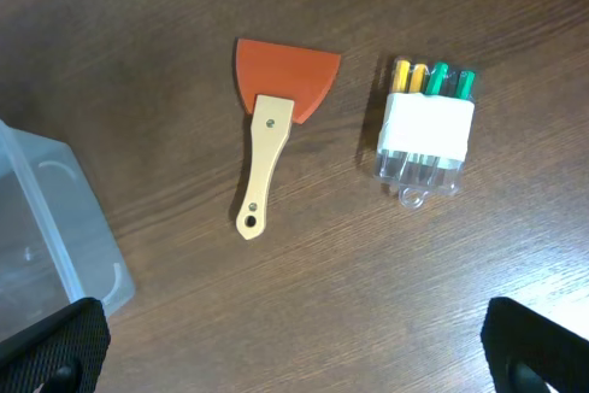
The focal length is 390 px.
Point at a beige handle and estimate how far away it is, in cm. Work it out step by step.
Position in the image: (272, 113)
Endpoints: (250, 237), (275, 97)
Size in pixels = √((275 - 250)² + (237 - 97)²) = 142 px
True size ≈ 12.7 cm
Distance = focal length · true size / size in pixels = 390 · 12.7 / 142 = 34.9 cm
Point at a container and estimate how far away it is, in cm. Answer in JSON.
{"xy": [12, 248], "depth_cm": 39.0}
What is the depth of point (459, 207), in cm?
34.4
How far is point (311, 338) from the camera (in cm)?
34.9
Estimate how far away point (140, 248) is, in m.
0.374
